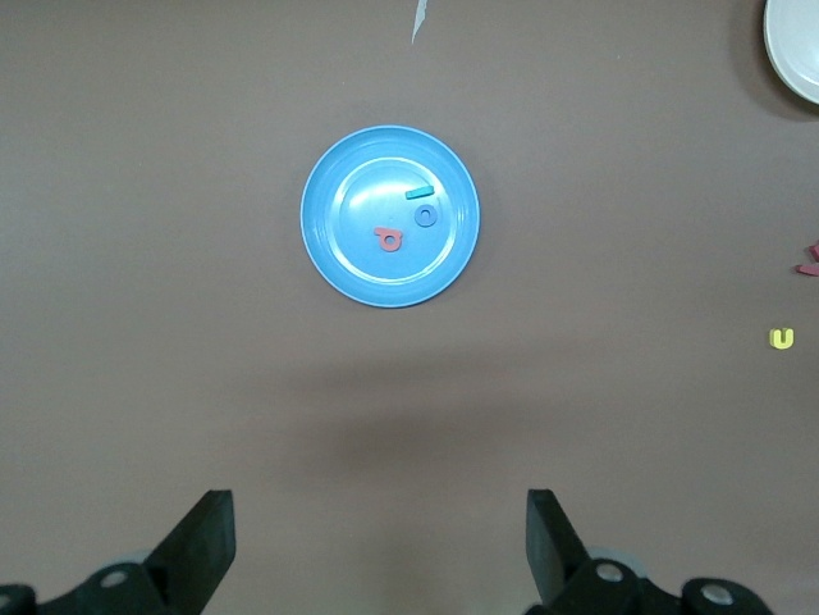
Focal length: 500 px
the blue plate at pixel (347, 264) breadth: 19.9 centimeters
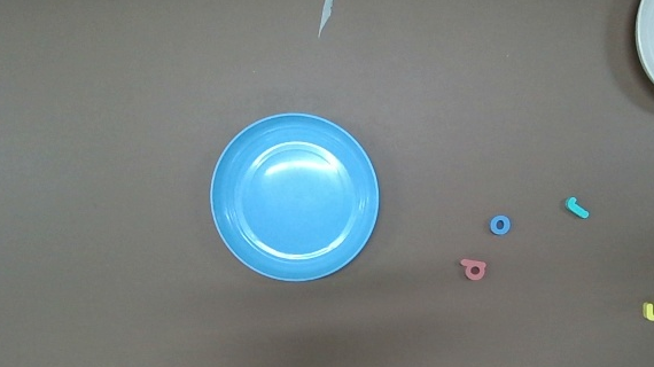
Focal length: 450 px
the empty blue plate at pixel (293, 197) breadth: 19.8 centimeters
